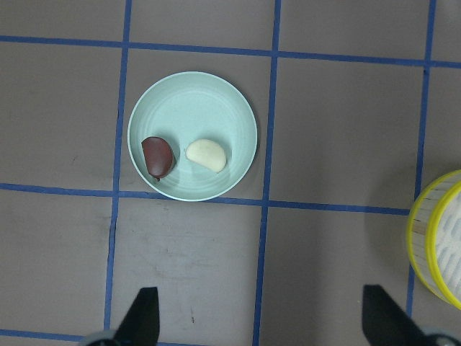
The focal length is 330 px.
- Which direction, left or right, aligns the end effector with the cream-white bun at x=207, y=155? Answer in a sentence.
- In the photo, the cream-white bun at x=207, y=155 is found to the left of the gripper.
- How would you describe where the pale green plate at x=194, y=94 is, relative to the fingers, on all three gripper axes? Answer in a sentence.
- For the tool tip to get to the pale green plate at x=194, y=94, move it 0.073 meters to the left, 0.146 meters up and 0.395 meters forward.
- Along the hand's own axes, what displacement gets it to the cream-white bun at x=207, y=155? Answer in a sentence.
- In the end effector's frame, the offset from the fingertips to the cream-white bun at x=207, y=155 is 0.051 meters to the left, 0.049 meters up and 0.346 meters forward.
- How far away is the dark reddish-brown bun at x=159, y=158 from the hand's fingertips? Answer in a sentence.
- The separation between the fingertips and the dark reddish-brown bun at x=159, y=158 measures 0.372 meters.
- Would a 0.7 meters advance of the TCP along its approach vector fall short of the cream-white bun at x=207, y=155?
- Nope.
